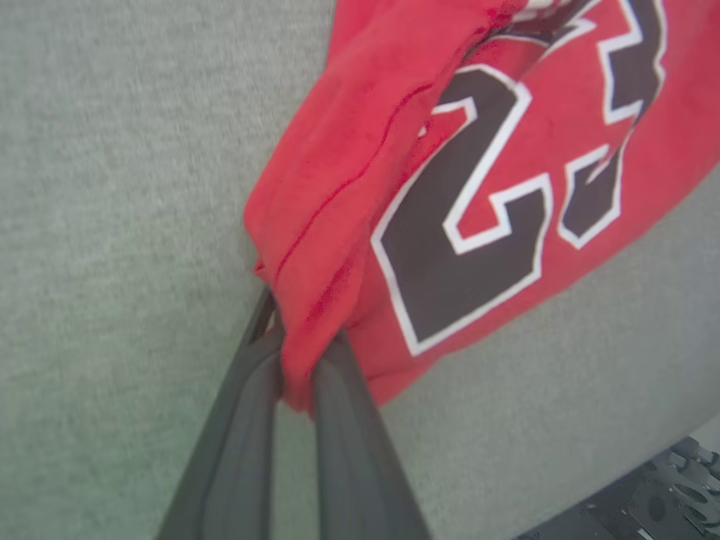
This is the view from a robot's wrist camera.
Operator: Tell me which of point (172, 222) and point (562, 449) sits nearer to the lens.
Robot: Point (172, 222).
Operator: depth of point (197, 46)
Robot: 115 millimetres.
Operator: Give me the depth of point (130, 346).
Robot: 99 millimetres.
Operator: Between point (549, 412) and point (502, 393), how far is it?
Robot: 22 millimetres.
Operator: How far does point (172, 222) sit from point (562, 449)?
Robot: 162 millimetres.
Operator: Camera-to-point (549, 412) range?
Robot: 147 millimetres.
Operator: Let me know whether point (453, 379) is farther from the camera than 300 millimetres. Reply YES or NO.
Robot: NO.
